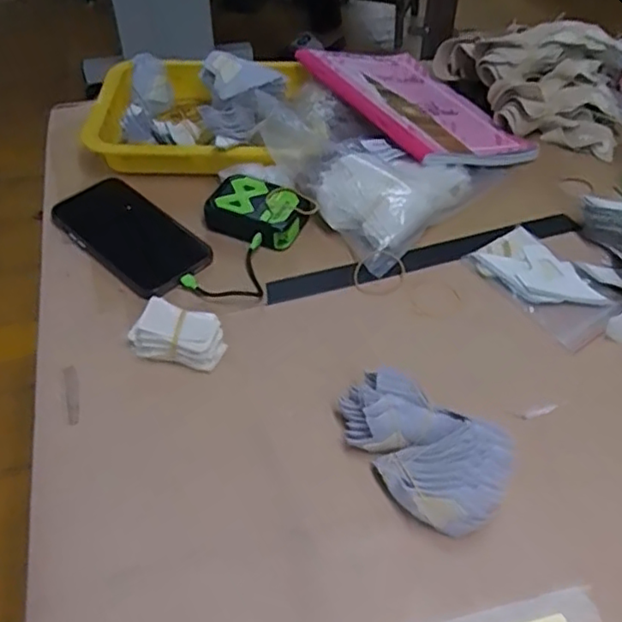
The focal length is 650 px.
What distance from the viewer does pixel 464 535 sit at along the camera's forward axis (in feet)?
1.409

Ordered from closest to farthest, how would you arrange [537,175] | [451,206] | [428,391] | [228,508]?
[228,508]
[428,391]
[451,206]
[537,175]

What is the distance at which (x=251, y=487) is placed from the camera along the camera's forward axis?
1.498 feet

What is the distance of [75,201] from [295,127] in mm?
228

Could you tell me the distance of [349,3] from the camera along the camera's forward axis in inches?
85.96

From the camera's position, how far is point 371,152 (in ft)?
2.036

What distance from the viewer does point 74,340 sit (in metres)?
0.534

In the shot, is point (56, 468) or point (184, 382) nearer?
point (56, 468)

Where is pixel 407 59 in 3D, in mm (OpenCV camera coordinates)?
(123, -320, 816)

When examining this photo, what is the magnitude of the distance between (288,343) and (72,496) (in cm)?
19.9

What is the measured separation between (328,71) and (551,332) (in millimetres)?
372

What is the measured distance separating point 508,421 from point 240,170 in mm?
351

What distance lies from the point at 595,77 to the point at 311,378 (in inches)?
18.73

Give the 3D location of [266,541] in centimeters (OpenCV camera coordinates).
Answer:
(-3.0, 15.2, 43.1)

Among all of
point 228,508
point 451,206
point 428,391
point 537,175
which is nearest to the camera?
point 228,508

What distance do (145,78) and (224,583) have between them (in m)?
0.543

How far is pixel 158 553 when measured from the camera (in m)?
0.430

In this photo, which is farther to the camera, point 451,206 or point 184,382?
point 451,206

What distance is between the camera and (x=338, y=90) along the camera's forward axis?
68.4 cm

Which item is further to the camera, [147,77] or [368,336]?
[147,77]

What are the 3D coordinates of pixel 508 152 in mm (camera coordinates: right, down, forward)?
(206, -165, 672)

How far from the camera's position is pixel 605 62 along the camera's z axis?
0.712 metres

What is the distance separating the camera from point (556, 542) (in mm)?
427
